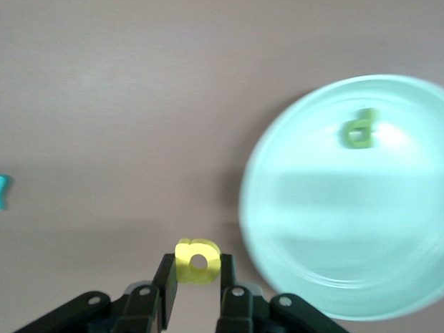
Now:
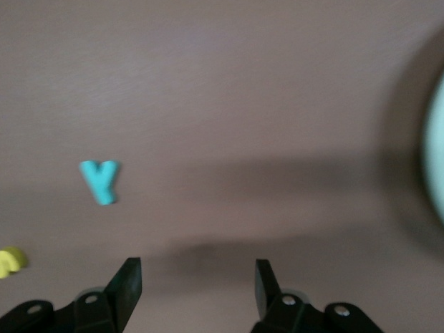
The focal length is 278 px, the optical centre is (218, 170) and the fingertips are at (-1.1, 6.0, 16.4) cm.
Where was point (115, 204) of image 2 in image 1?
[4, 211]
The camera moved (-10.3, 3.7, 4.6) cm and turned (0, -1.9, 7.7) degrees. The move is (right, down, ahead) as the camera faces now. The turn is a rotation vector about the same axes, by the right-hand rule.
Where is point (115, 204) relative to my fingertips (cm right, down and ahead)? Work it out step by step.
In image 1: (4, 211)
Lens distortion: small
Without the rotation = (4, 211) rotated by (0, 1.9, -7.7) degrees = (25, 237)
Shift in x = 25 - 115 = -90 px
Pixels from centre = 25 - 218 = -193 px
Depth = (focal length * move right - pixels from centre * move ahead) / shift = (278 * (-10.3) - (-193) * 4.6) / (-90) = (-2863.4 - (-887.8)) / (-90) = -1975.6 / (-90) = 22.0 cm
Right of the camera = (x - centre x) * depth / focal length = (115 - 218) * 22.0 / 278 = -8.2 cm
Down from the camera = (y - centre y) * depth / focal length = (204 - 170) * 22.0 / 278 = 2.7 cm
From the fingertips = (right, down, depth) - fingertips = (-8.2, 2.7, 22.0) - (-1.1, 6.0, 16.4) = (-7.1, -3.3, 5.6) cm
Between the fingers? no
